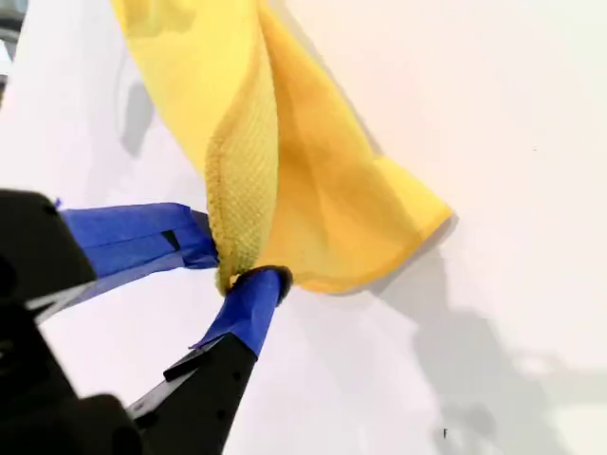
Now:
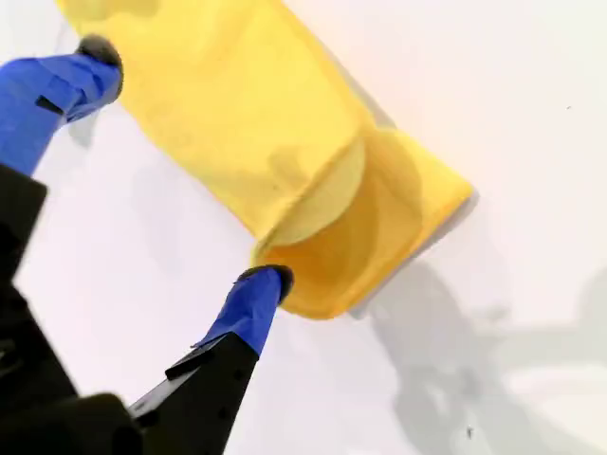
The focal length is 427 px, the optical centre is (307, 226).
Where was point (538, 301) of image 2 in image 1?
[511, 321]
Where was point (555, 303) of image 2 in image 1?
[526, 323]
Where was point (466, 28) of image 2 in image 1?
[460, 83]
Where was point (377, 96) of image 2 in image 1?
[385, 133]
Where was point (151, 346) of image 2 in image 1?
[176, 339]
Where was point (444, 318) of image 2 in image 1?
[430, 330]
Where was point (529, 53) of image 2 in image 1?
[511, 107]
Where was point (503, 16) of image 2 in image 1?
[491, 75]
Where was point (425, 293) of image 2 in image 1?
[415, 306]
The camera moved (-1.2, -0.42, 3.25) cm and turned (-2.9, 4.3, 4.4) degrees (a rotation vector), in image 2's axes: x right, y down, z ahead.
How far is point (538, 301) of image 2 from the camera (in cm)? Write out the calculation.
Match in image 1: (511, 321)
Lens distortion: small
Without the rotation = (511, 321) rotated by (2.9, -4.3, -4.4) degrees = (477, 282)
Disparity in x = 477 − 538 = -61 px
Pixels from centre = 477 − 307 = 170 px
Depth = (focal length × move right − pixels from centre × move ahead) / disparity = (427 × (-1.2) − 170 × 3.25) / (-61) = (-512.4 − 552.5) / (-61) = -1064.9 / (-61) = 17.5 cm
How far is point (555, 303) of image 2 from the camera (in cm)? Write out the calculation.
Match in image 1: (526, 323)
Lens distortion: small
Without the rotation = (526, 323) rotated by (2.9, -4.3, -4.4) degrees = (491, 282)
Disparity in x = 491 − 555 = -64 px
Pixels from centre = 491 − 307 = 184 px
Depth = (focal length × move right − pixels from centre × move ahead) / disparity = (427 × (-1.2) − 184 × 3.25) / (-64) = (-512.4 − 598) / (-64) = -1110.4 / (-64) = 17.4 cm
